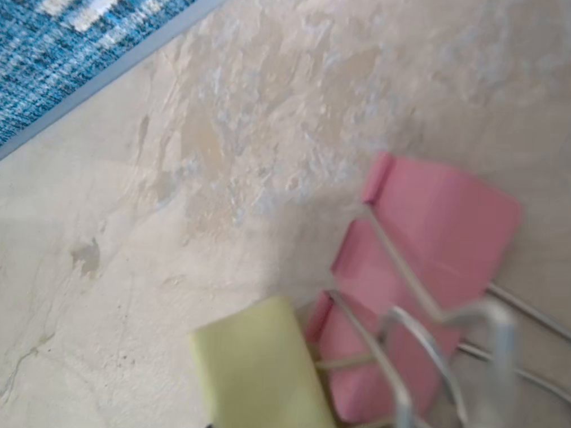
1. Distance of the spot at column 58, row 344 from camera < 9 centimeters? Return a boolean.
false
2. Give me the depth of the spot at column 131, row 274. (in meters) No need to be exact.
~0.16 meters
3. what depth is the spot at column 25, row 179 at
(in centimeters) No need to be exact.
~21 centimeters
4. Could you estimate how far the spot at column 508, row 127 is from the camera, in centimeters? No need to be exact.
~9 centimeters
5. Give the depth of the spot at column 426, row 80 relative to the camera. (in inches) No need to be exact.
~4 inches
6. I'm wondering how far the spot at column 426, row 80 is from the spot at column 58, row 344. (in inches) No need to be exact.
~7 inches
